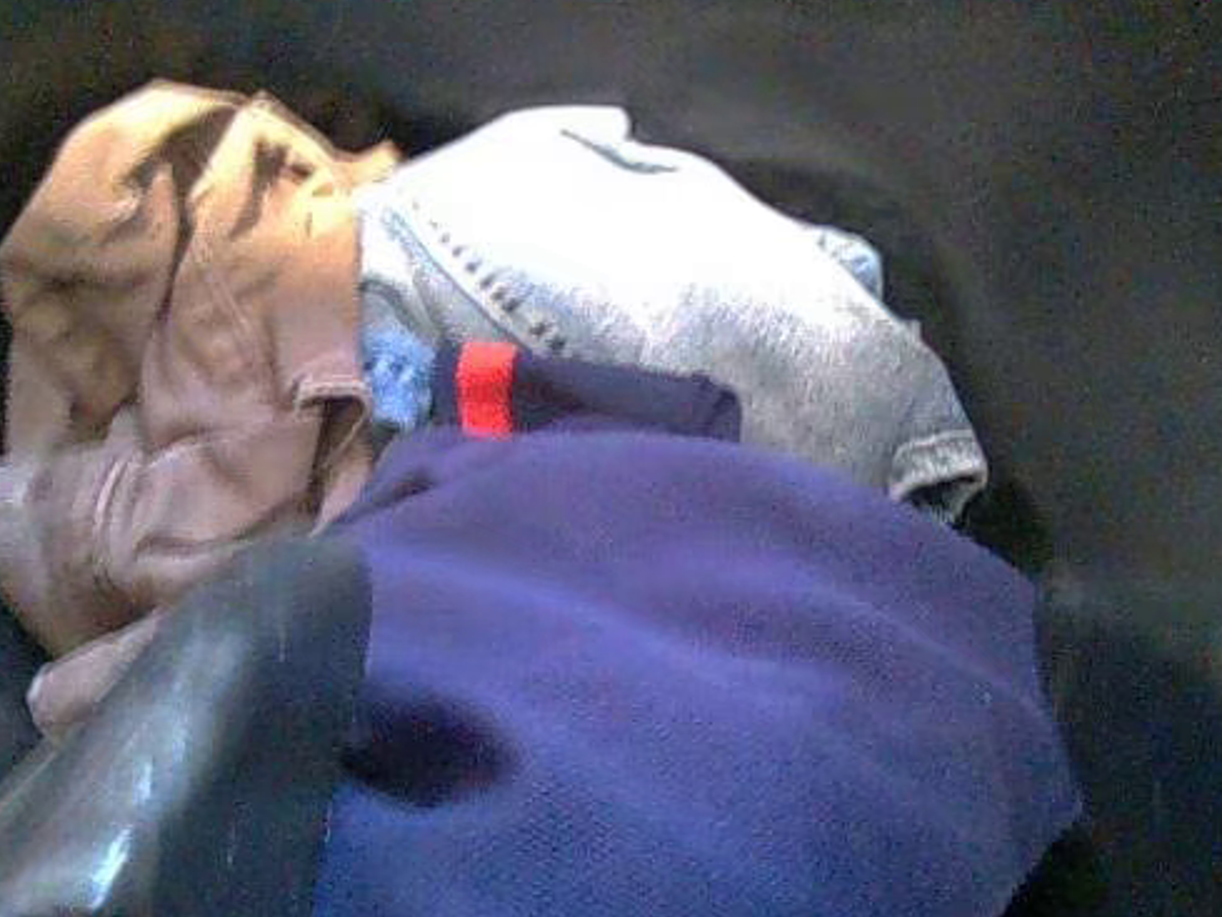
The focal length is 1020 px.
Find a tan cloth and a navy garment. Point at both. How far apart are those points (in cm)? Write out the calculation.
Tan cloth: pixel (176, 271), depth ≈ 23.3 cm
Navy garment: pixel (708, 770), depth ≈ 10.0 cm
Difference in the image plane ≈ 13.4 cm
Depth difference = 23.3 − 10.0 = 13.3 cm
Distance = √(difference in the image plane² + depth difference²) = √(13.4² + 13.3²) = 18.9 cm
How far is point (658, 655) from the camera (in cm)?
11.2
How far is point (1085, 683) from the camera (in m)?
0.089
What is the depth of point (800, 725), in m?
0.106
